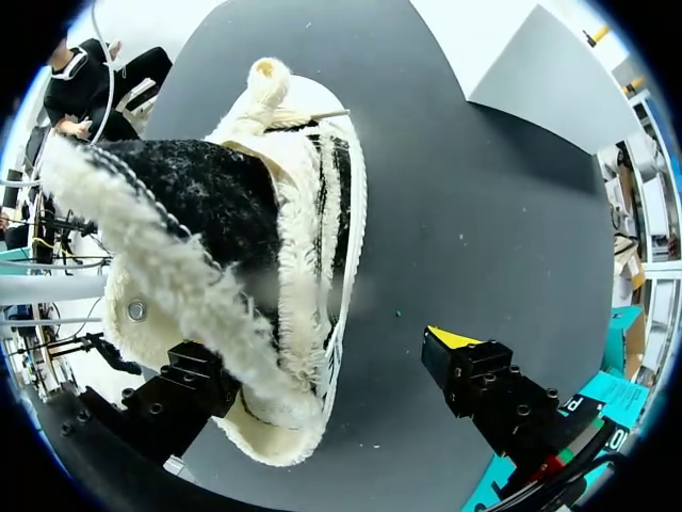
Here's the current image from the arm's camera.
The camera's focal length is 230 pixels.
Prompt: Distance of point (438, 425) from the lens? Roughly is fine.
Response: Approx. 14 centimeters

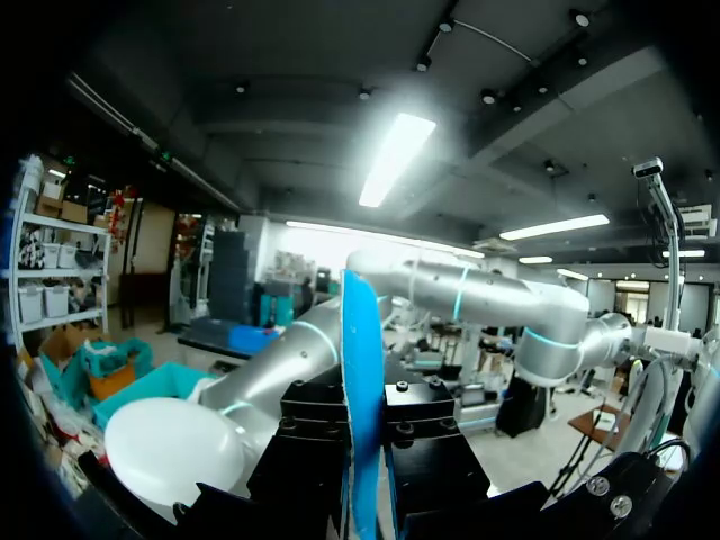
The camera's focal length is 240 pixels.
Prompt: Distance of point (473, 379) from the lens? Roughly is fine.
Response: Approx. 212 centimeters

